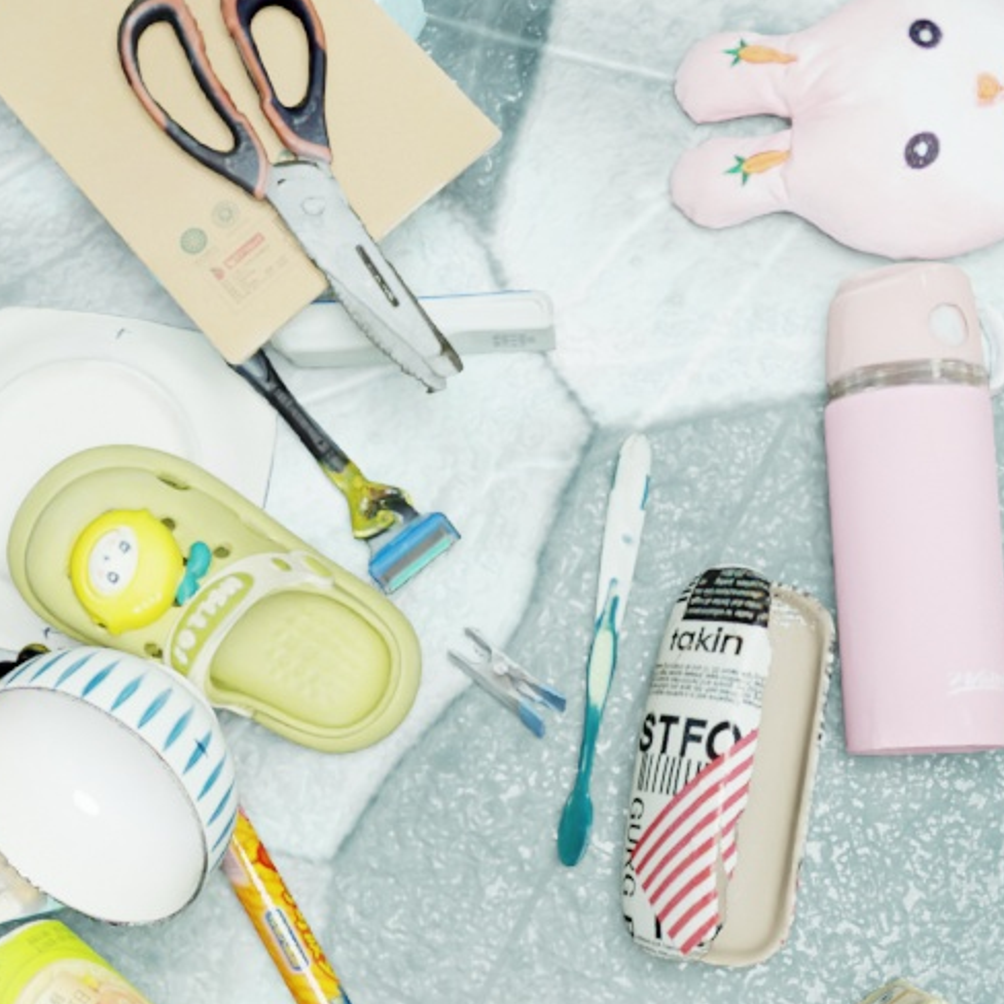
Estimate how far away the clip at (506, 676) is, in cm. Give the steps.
Edges: (463, 629), (564, 710)
Actual span parallel to the image plane ≈ 5.6 cm
Span in pixels = √((564 - 463)² + (710 - 629)²) = 129 px
Focal length ≈ 1890 px
Depth = focal length × actual span / span in pixels = 1890 × 5.6 / 129 = 82.0 cm
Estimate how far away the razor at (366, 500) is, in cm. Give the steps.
Edges: (251, 356), (424, 569)
Actual span parallel to the image plane ≈ 12.3 cm
Span in pixels = √((424 - 251)² + (569 - 356)²) = 274 px
Depth = focal length × actual span / span in pixels = 1890 × 12.3 / 274 = 84.8 cm
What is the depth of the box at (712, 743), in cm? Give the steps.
Edges: (753, 570), (697, 961)
Actual span parallel to the image plane ≈ 16.3 cm
Span in pixels = √((753 - 697)² + (961 - 570)²) = 395 px
Depth = focal length × actual span / span in pixels = 1890 × 16.3 / 395 = 78.0 cm
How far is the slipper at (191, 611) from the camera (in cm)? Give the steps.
Edges: (21, 502), (416, 698)
Actual span parallel to the image plane ≈ 18.5 cm
Span in pixels = √((416 - 21)² + (698 - 502)²) = 441 px
Depth = focal length × actual span / span in pixels = 1890 × 18.5 / 441 = 79.3 cm
